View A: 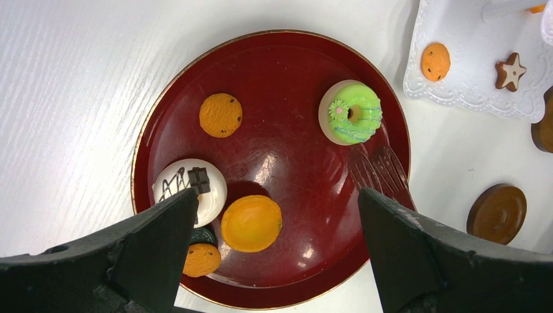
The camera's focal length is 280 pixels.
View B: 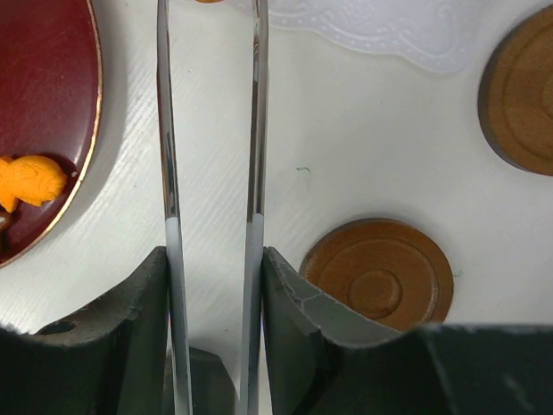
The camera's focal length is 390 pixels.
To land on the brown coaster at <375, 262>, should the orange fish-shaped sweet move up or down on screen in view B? down
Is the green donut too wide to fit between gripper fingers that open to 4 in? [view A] nope
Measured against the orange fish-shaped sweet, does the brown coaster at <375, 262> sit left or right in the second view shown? right
